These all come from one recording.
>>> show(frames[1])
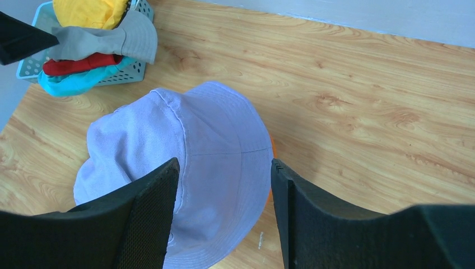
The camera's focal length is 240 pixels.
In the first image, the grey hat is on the left.
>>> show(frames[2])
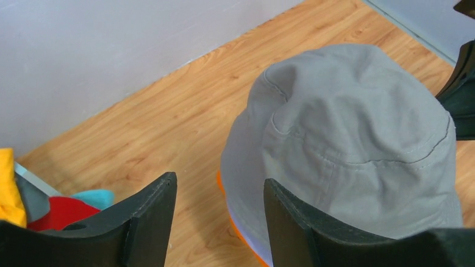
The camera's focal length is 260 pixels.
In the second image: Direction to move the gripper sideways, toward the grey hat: right.
